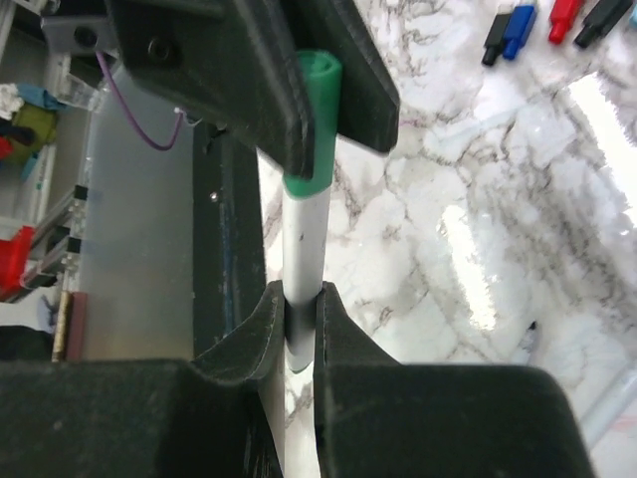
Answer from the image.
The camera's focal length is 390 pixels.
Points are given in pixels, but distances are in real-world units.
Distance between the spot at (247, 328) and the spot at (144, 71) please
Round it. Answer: 3 inches
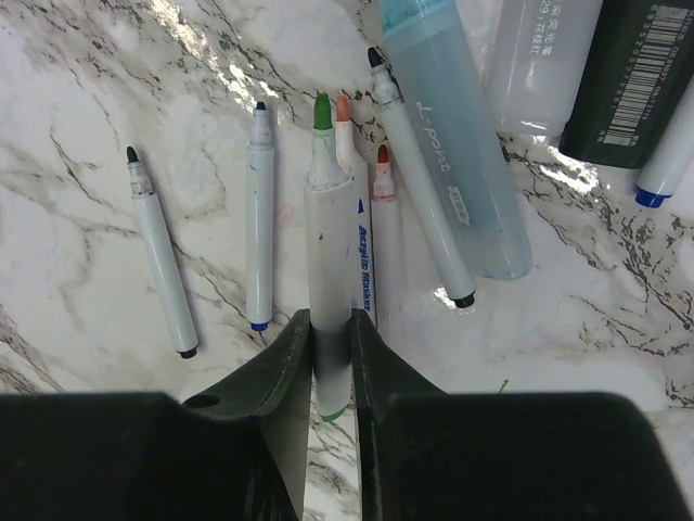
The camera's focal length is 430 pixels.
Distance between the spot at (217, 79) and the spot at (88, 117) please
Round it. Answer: 2 inches
